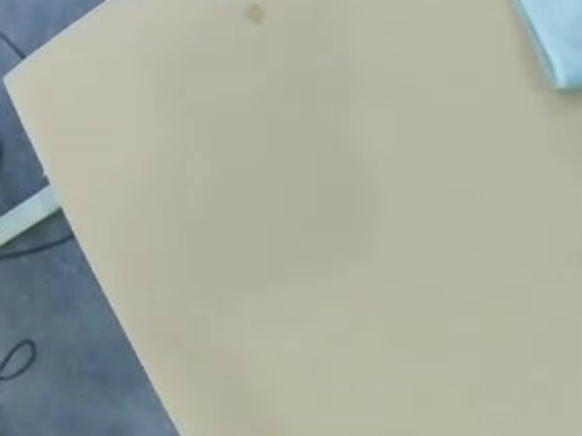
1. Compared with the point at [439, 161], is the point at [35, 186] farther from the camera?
Yes
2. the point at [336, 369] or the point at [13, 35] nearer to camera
The point at [336, 369]
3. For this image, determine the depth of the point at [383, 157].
0.660 meters
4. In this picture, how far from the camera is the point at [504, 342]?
0.627 meters
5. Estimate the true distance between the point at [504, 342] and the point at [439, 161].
0.169 meters
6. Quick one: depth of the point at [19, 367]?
1.689 meters
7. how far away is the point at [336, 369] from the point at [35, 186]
1.273 meters
